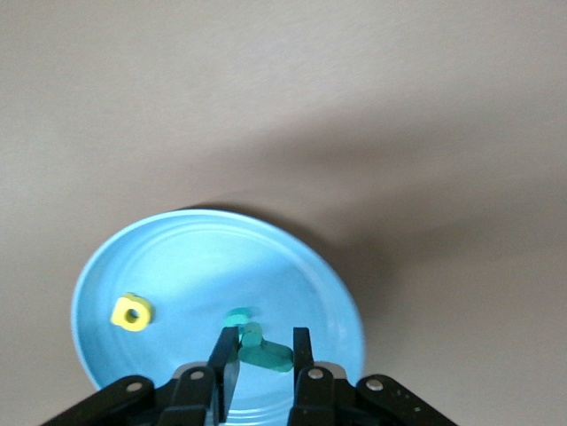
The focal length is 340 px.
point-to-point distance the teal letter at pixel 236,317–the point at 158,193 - 9.9cm.
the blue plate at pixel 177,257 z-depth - 22.9cm.
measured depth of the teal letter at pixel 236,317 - 23.7cm.
